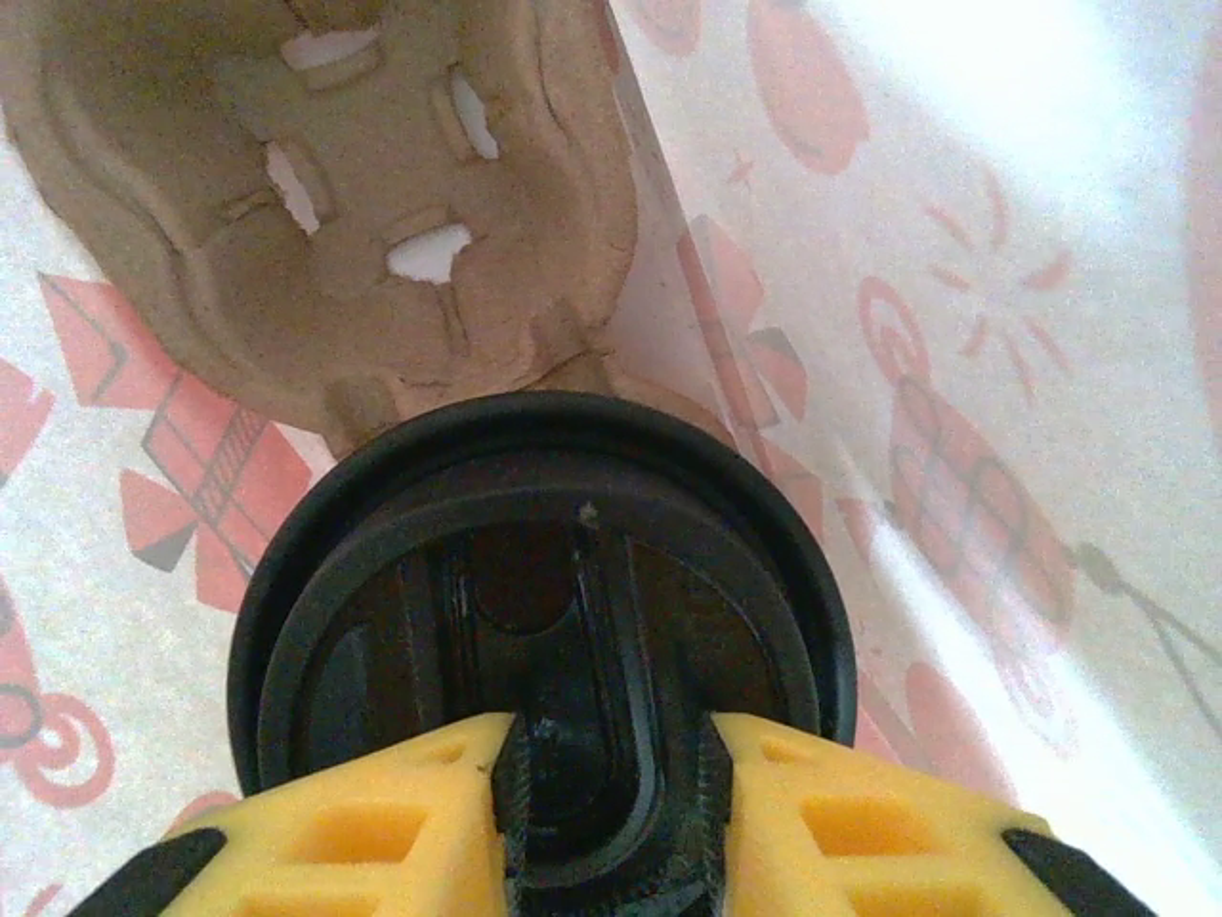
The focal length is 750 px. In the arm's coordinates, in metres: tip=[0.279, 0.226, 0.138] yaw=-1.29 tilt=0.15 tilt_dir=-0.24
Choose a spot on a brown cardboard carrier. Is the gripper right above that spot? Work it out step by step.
Brown cardboard carrier: at (146, 106)
Spot straight below the gripper: (616, 750)
Offset right in the image: about -0.083 m
Offset up in the image: about 0.085 m
Image right, in the arm's axes = (cos(yaw), sin(yaw)) = (cos(-1.29), sin(-1.29)) = (0.277, -0.961)
Image up, in the arm's axes = (-sin(yaw), cos(yaw)) = (0.961, 0.277)
Move = offset right * image right + offset up * image up = -0.083 * (0.277, -0.961) + 0.085 * (0.961, 0.277) = (0.059, 0.103) m
Target = tip + move = (0.279, 0.226) + (0.059, 0.103) = (0.338, 0.329) m
Length of the move = sqrt(0.059^2 + 0.103^2) = 0.119 m
Lined up (within 0.02 m)? 0.119 >= 0.02, so no
